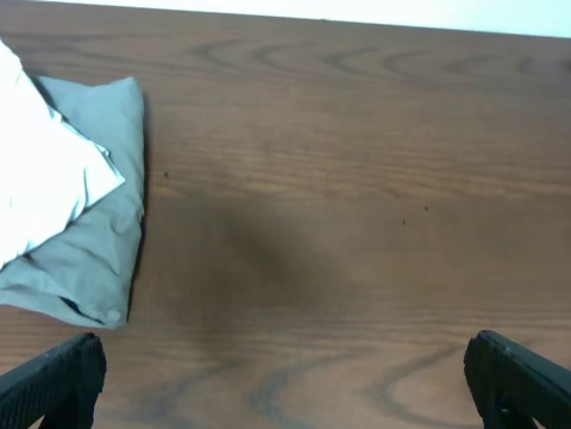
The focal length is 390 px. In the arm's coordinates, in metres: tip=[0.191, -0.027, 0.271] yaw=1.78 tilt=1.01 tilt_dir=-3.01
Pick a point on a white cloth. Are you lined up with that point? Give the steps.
White cloth: pixel (5, 173)
Where the gripper would land if lowered vertically: (240, 420)
Error right in the picture ≈ -0.220 m
Error up in the picture ≈ 0.180 m
Picture right, in the arm's axes = (cos(yaw), sin(yaw)) = (cos(1.78), sin(1.78)) = (-0.208, 0.978)
Picture up, in the arm's axes = (-sin(yaw), cos(yaw)) = (-0.978, -0.208)
Move = error right × picture right + error up × picture up = -0.220 × (-0.208, 0.978) + 0.180 × (-0.978, -0.208) = (-0.130, -0.253) m
New position = tip + move = (0.191, -0.027) + (-0.130, -0.253) = (0.061, -0.280) m
Length of the move = √((-0.130)² + (-0.253)²) = 0.284 m
Lined up (within 0.02 m)? 0.284 ≥ 0.02, so no
